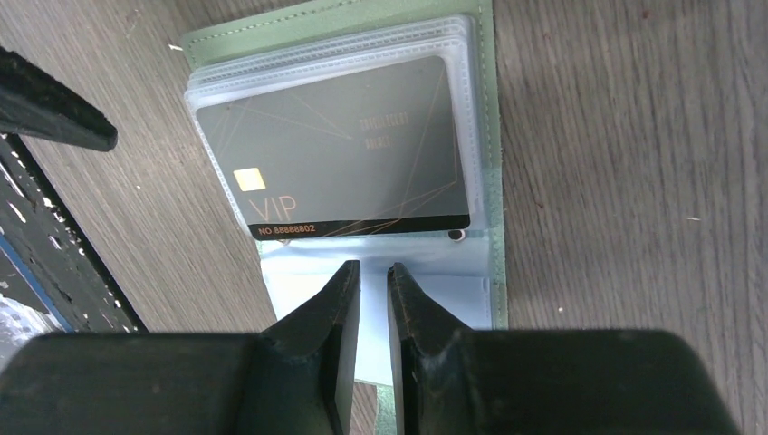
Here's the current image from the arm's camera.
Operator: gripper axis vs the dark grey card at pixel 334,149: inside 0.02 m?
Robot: No
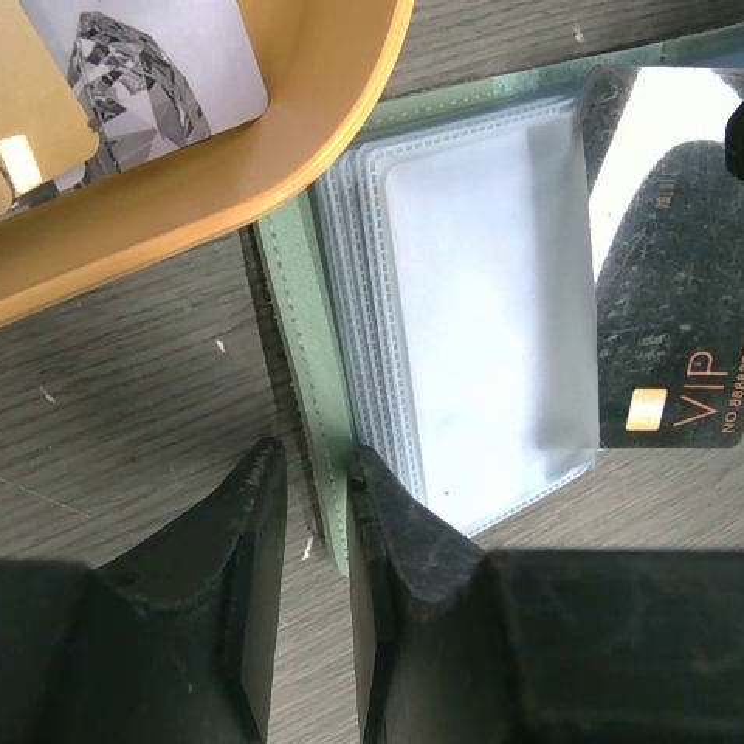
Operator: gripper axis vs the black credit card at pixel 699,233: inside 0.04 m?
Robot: No
